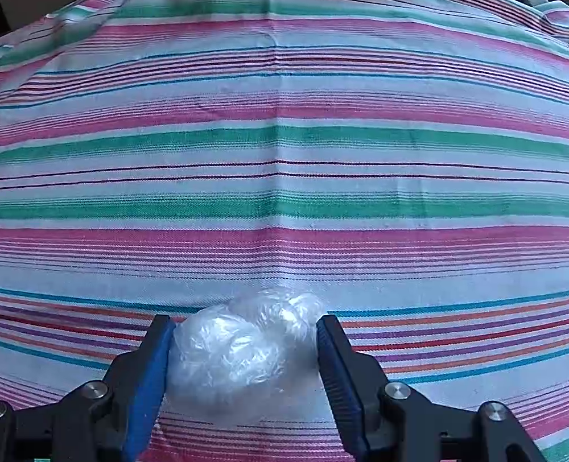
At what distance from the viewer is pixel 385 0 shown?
25.2cm

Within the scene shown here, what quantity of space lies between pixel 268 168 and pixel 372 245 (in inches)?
2.61

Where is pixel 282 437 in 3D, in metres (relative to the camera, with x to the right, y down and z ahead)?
(0.001, 0.083, 0.123)

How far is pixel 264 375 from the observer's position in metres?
0.099

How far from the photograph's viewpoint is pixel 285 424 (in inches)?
4.95

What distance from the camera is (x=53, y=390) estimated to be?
0.127 meters

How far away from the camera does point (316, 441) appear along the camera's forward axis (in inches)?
4.81

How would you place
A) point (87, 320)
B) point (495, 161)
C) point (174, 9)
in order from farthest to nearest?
point (174, 9), point (495, 161), point (87, 320)

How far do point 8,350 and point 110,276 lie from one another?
7.5 cm

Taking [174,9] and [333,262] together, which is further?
[174,9]

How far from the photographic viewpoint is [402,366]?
0.446 feet

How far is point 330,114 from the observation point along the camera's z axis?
0.642 ft

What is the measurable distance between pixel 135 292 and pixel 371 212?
0.120 meters

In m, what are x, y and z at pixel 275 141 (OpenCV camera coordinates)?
(-0.004, -0.049, 0.188)

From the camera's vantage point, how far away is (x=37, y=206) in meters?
0.172

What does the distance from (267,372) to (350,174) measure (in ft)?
0.372

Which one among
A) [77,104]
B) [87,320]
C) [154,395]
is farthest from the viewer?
[77,104]

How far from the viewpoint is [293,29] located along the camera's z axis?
0.233 m

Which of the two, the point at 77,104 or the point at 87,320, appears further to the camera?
the point at 77,104

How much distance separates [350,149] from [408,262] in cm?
6.9

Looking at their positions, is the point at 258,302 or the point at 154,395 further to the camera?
the point at 258,302

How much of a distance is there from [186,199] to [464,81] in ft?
0.670

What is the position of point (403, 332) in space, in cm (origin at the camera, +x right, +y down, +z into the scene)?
(5.3, 4.4, 14.2)
